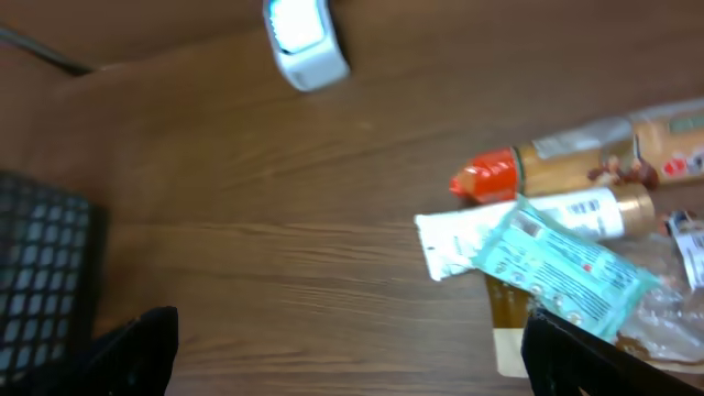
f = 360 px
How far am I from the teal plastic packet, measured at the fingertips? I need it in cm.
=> 28.7 centimeters
